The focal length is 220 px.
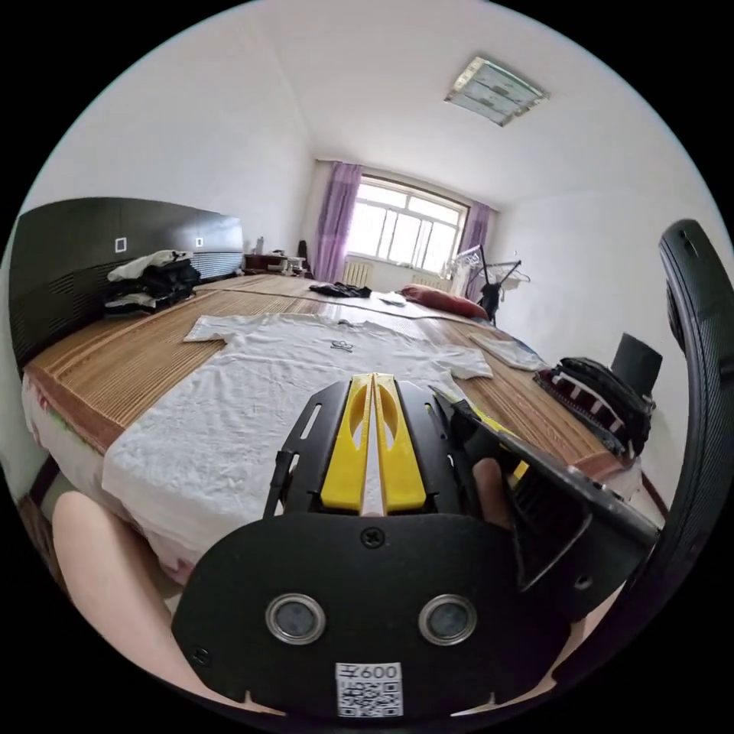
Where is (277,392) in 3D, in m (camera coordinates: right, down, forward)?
(-0.195, 0.042, 0.434)

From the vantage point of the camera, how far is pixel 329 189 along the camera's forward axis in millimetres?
3749

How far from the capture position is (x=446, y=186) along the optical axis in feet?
12.584

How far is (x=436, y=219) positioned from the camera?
4526 millimetres

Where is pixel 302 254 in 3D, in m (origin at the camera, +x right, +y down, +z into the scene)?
(-1.500, -2.659, 4.322)

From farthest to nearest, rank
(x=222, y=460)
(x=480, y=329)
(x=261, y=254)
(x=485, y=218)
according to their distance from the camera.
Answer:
(x=485, y=218)
(x=261, y=254)
(x=480, y=329)
(x=222, y=460)

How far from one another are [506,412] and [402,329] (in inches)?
26.27

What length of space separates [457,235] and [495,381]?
5.663 metres

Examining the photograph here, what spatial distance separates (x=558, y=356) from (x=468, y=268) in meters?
2.203

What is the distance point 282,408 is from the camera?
0.393 m

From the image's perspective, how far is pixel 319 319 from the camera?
0.913 meters

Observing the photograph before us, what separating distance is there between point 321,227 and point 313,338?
4695 millimetres

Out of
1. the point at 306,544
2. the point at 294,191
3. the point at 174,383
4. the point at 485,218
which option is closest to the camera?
the point at 306,544

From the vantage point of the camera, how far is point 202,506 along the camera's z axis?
19.1 cm

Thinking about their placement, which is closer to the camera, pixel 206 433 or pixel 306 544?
pixel 306 544

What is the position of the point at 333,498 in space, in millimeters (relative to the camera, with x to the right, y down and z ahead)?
(-12, 41, 63)

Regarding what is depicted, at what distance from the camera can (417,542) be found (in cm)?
4.5

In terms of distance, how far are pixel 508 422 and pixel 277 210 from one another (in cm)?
407.8

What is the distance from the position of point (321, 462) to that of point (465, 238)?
6073mm

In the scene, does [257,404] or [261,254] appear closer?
[257,404]

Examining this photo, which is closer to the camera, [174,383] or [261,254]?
[174,383]

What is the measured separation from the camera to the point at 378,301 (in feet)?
5.478

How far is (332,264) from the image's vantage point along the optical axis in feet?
14.972
